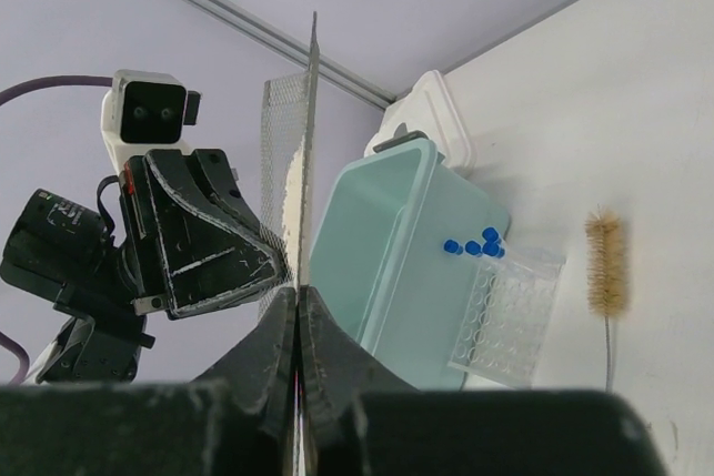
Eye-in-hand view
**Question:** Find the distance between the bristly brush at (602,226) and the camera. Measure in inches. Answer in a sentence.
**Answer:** The range from the camera to the bristly brush at (602,226) is 16.8 inches.

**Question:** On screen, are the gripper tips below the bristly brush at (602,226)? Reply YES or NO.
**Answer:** YES.

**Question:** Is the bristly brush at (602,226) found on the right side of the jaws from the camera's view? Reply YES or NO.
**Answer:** YES

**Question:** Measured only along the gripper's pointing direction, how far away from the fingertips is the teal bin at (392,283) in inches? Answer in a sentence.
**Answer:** Looking down the gripper's axis, the fingertips are behind the teal bin at (392,283) by 6.6 inches.

